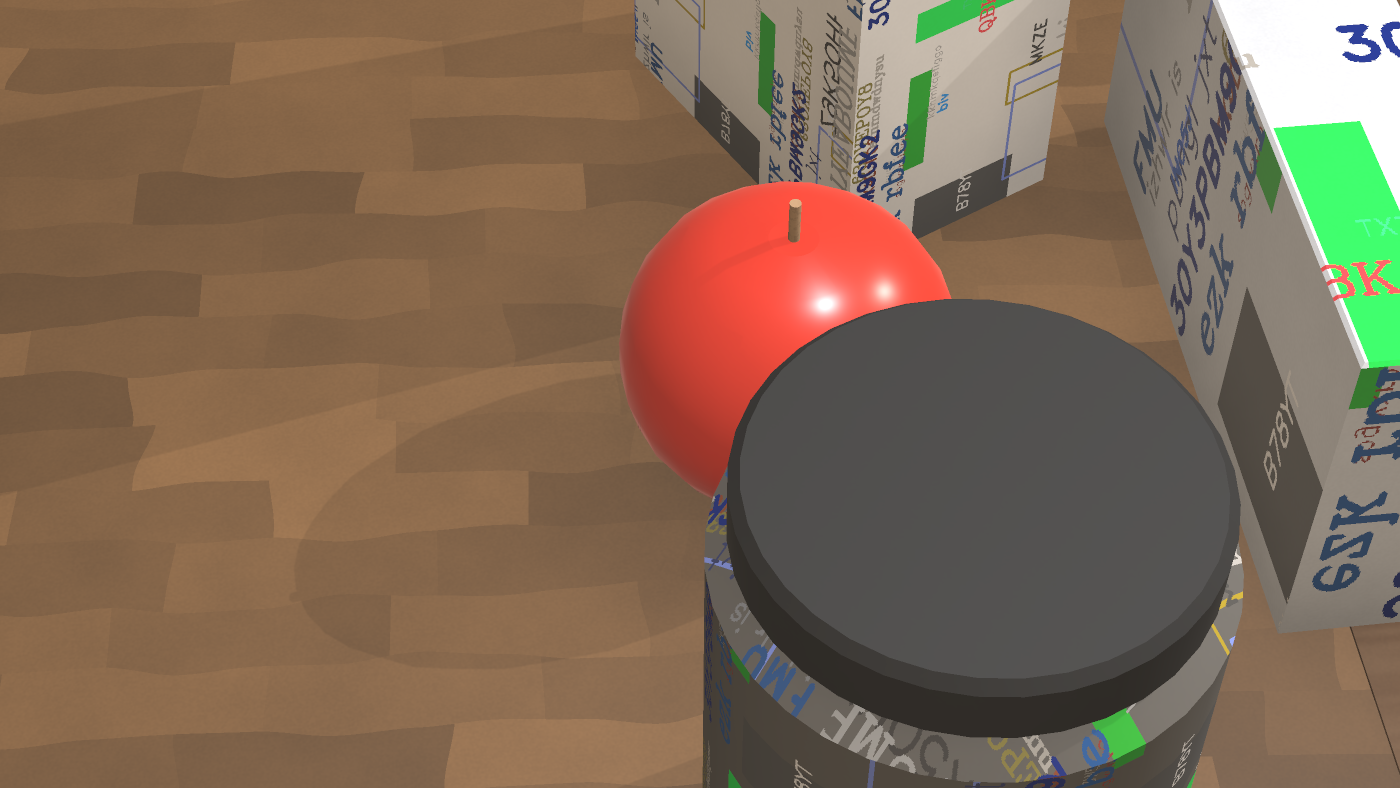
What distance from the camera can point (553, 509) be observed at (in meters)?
0.55

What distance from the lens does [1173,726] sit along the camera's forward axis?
0.38 meters

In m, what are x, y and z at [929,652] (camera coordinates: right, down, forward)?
(0.035, 0.039, 0.364)

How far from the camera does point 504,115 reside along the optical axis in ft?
2.07

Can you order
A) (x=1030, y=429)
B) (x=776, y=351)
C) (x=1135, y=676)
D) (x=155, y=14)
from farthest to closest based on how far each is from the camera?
(x=155, y=14), (x=776, y=351), (x=1030, y=429), (x=1135, y=676)

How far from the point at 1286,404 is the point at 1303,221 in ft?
0.14

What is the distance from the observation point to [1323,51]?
1.691ft

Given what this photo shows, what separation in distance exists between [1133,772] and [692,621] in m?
0.16

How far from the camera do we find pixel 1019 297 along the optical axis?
1.932 ft

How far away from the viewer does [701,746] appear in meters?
0.50

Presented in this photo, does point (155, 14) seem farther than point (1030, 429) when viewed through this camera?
Yes

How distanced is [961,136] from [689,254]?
0.10 metres

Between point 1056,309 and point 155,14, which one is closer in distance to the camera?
point 1056,309

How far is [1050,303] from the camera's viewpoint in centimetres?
58.8

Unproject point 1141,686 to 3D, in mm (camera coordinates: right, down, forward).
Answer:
(68, 45, 371)

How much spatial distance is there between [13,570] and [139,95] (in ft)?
0.51

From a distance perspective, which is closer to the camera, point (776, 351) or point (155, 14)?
point (776, 351)

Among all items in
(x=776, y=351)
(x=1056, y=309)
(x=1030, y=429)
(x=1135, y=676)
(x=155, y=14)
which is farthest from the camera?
(x=155, y=14)

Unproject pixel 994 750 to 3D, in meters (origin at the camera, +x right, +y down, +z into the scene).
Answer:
(0.045, 0.055, 0.372)

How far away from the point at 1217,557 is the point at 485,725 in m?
0.19

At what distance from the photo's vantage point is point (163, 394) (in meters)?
0.57

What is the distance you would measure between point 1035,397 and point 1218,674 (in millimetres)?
53

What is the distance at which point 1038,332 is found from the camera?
0.41 m
